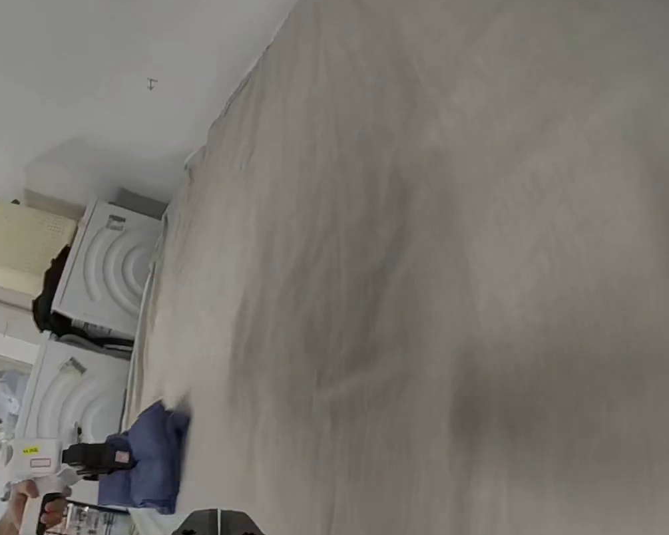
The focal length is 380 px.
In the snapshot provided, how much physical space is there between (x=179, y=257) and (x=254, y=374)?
603mm

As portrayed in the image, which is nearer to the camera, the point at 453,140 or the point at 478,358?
the point at 478,358

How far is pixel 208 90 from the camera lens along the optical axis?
45.34 inches

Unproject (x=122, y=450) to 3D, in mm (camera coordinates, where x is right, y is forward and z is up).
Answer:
(-332, 485, -290)

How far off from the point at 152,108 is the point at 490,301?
1.361m

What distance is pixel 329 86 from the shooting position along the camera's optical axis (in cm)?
43.1

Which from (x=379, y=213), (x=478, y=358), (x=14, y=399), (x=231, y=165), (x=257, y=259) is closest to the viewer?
(x=478, y=358)

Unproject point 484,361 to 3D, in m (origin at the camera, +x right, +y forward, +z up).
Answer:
(0.075, 0.176, -0.041)

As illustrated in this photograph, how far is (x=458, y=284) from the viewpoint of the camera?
0.206 m

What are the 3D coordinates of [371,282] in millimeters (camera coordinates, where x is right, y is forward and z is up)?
(25, 265, -10)

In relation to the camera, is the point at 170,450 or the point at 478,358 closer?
the point at 478,358

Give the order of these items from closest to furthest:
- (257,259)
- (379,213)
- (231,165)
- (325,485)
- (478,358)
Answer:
(478,358)
(325,485)
(379,213)
(257,259)
(231,165)

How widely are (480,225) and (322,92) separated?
313mm

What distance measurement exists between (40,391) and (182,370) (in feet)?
2.880

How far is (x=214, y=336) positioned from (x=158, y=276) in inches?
26.73

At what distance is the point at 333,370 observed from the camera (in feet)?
0.865

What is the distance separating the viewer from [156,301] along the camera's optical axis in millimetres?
945

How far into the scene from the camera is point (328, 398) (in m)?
0.258

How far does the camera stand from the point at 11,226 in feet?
4.250

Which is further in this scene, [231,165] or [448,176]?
[231,165]

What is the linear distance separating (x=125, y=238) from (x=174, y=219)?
1.394 ft

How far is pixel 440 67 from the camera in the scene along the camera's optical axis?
10.62 inches

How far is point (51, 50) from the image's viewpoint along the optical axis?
2.930 ft
